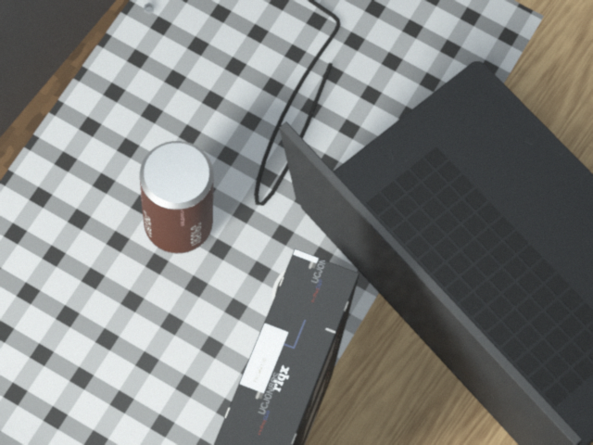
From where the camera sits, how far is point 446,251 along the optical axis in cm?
155.5

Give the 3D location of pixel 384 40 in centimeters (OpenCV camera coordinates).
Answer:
(8.9, -18.4, 164.9)

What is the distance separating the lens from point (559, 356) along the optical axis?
152.4 cm

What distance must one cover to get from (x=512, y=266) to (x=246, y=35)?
1.165ft

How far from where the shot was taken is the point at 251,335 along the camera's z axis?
5.011ft

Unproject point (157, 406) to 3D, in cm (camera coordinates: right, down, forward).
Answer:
(-12.7, 16.9, 149.7)

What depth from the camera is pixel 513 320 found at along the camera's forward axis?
1.533 metres

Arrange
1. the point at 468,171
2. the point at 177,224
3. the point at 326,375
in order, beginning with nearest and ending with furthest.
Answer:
the point at 326,375, the point at 177,224, the point at 468,171

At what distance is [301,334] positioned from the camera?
1.232 meters

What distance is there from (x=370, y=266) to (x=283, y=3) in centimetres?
32.6

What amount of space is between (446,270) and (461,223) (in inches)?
2.00

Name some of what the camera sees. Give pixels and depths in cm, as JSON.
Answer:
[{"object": "laptop", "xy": [478, 244], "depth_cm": 155.9}]

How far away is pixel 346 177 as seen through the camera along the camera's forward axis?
1.578 meters

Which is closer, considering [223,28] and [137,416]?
[137,416]

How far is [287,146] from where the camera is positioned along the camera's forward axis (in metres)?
1.391

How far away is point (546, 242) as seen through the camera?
156.5cm

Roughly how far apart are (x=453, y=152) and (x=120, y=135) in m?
0.325
